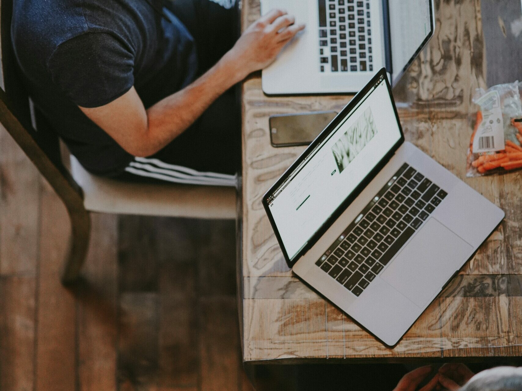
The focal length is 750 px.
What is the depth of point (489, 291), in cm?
147.7
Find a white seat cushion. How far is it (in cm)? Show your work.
Position in the image: (153, 197)
Endpoints: (80, 186), (235, 206)
Size in the image = sqrt((235 - 80)**2 + (206 - 186)**2) = 156 px
Physical size ~ 36.7 cm
Distance = focal length * physical size / size in the image = 750 * 36.7 / 156 = 176.4 cm
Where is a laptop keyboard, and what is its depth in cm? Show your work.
Position in the image: (381, 229)
Endpoints: (336, 280), (428, 179)
Size in the image = sqrt((428 - 336)**2 + (280 - 179)**2) = 137 px
Physical size ~ 27.4 cm
Distance = focal length * physical size / size in the image = 750 * 27.4 / 137 = 150.0 cm
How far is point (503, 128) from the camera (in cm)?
154.2
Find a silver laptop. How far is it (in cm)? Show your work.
Position in the image: (375, 216)
Endpoints: (336, 118), (417, 316)
Size in the image = sqrt((417 - 336)**2 + (316 - 118)**2) = 214 px
Physical size ~ 42.2 cm
Distance = focal length * physical size / size in the image = 750 * 42.2 / 214 = 147.9 cm
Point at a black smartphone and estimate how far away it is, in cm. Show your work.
Position in the image: (298, 128)
Endpoints: (270, 135), (336, 114)
Size in the image = sqrt((336 - 270)**2 + (135 - 114)**2) = 69 px
Physical size ~ 14.5 cm
Distance = focal length * physical size / size in the image = 750 * 14.5 / 69 = 157.6 cm
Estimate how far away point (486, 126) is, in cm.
154.7
